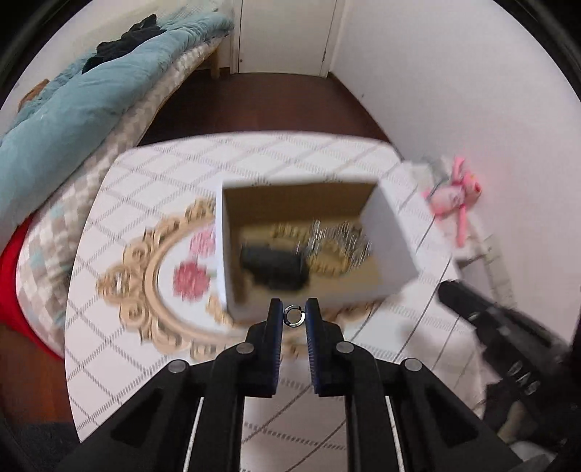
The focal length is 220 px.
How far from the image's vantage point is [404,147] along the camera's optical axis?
0.970 m

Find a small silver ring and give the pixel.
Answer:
[293, 315]

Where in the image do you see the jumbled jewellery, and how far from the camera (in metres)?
[337,239], 0.267 metres

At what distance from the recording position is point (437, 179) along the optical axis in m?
0.698

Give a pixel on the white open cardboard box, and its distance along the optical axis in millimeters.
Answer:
[384, 232], 235 millimeters

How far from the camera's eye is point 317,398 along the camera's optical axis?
0.180 meters

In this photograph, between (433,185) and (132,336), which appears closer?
(132,336)

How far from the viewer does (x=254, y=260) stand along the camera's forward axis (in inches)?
7.26

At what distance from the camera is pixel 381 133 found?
1147mm

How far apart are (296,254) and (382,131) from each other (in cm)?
129.1

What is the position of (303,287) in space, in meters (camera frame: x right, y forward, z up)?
(0.012, 0.233, -0.043)

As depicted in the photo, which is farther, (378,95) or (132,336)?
(378,95)

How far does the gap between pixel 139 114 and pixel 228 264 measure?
0.530 metres

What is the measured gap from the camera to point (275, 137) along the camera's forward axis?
1.172 feet

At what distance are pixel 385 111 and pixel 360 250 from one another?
4.021 feet

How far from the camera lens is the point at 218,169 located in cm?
30.4

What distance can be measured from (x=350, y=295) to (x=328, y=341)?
0.106 metres

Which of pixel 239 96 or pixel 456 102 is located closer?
pixel 456 102

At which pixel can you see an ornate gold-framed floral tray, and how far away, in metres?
(159, 261), 0.225 metres

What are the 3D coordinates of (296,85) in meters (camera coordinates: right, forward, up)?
(0.036, 1.501, 1.332)

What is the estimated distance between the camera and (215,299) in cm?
21.6
